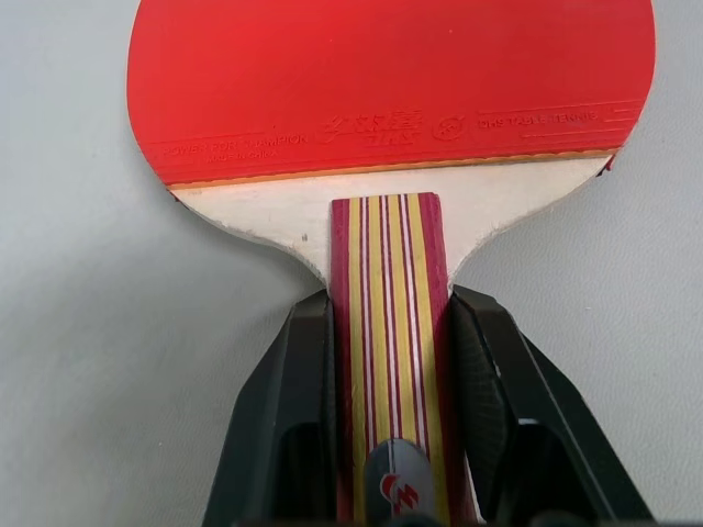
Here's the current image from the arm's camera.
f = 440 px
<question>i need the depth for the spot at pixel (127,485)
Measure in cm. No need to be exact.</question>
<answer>10</answer>
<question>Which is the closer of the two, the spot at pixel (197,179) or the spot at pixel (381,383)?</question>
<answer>spot at pixel (381,383)</answer>
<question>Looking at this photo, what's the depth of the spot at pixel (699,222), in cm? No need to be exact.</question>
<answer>11</answer>
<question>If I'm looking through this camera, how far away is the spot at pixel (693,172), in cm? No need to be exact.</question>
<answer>12</answer>
